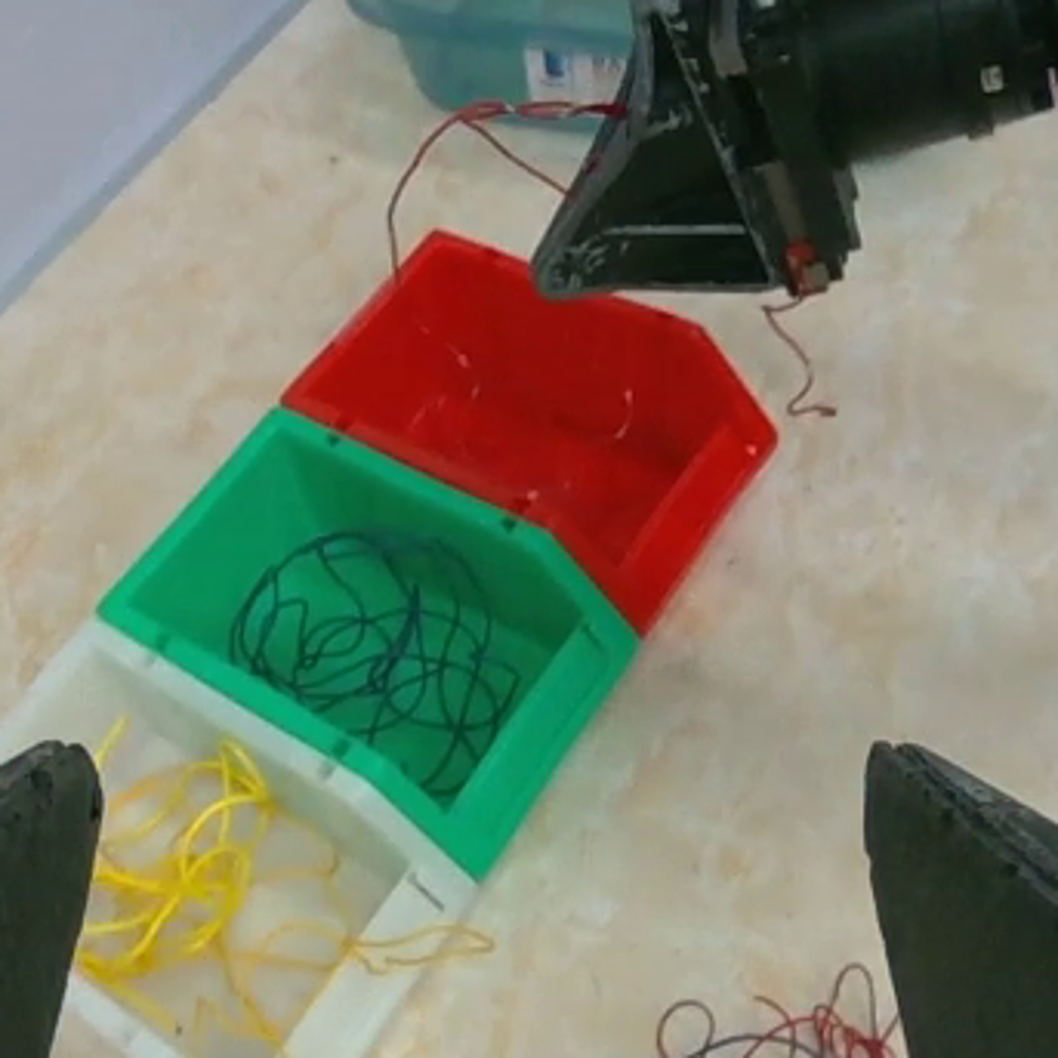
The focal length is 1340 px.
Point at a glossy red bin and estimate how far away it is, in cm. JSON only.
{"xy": [566, 408], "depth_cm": 64.2}
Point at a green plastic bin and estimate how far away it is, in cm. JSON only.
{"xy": [303, 485], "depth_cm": 58.8}
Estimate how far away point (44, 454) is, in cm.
68.4
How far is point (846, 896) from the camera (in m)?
0.511
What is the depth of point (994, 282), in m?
0.657
